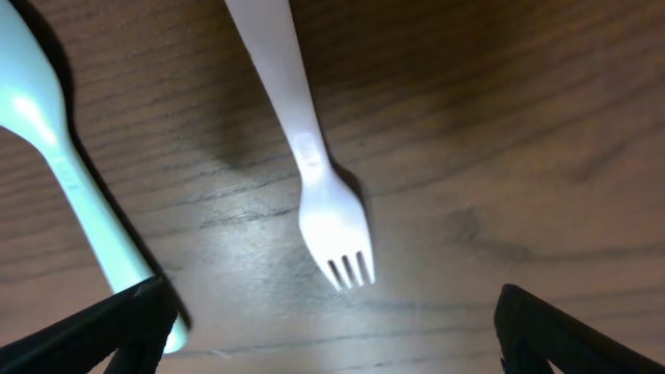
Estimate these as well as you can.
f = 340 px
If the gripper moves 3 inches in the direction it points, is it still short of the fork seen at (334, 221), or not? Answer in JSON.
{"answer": false}
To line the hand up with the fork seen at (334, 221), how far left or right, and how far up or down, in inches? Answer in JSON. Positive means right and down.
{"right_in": 0.1, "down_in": -0.1}
